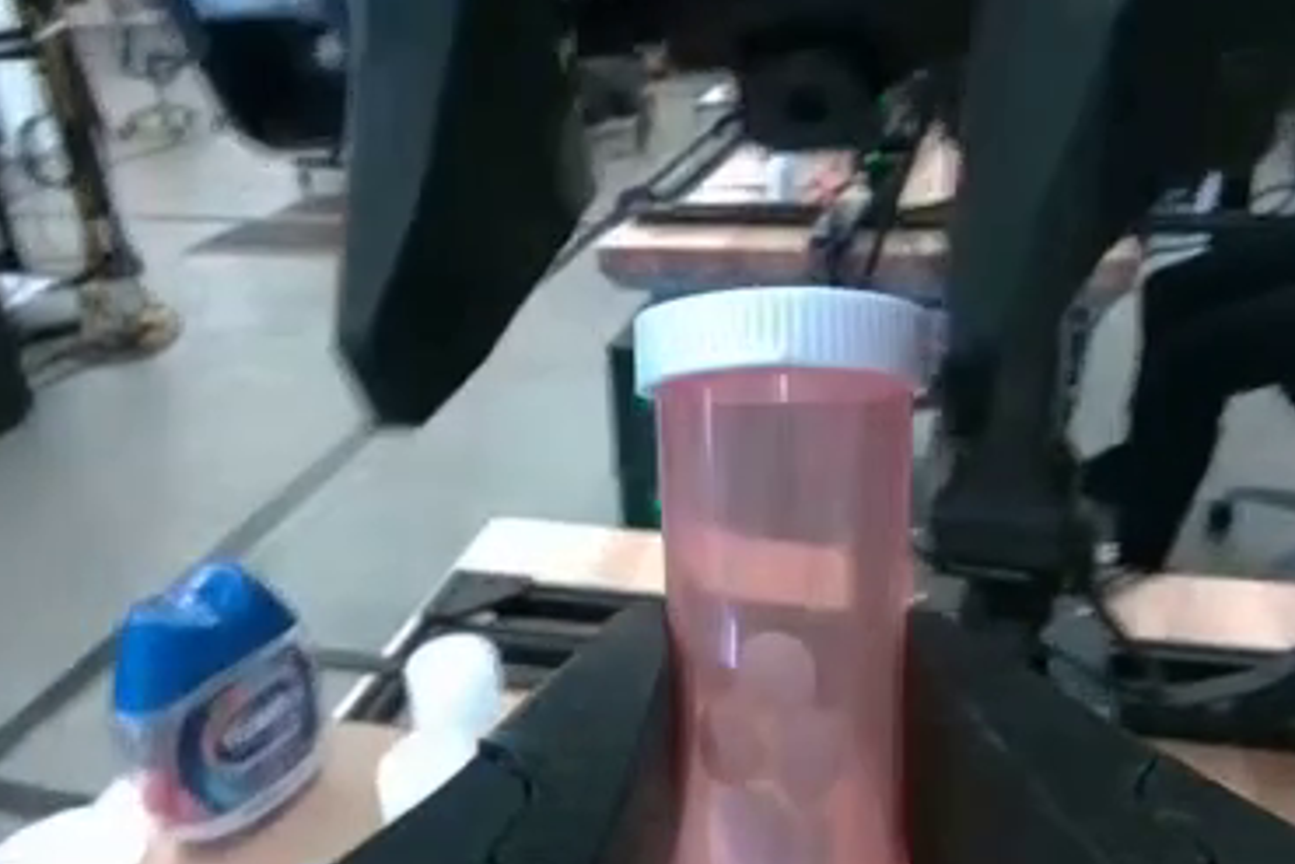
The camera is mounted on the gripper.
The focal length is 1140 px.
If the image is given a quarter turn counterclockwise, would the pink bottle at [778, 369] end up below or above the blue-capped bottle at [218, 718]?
above
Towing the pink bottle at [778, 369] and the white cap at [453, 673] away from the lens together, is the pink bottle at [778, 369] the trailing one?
yes
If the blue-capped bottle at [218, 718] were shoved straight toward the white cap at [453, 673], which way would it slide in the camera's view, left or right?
right
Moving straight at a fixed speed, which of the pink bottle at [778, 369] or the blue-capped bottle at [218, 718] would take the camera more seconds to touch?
the blue-capped bottle
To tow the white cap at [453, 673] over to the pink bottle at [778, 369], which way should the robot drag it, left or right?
right
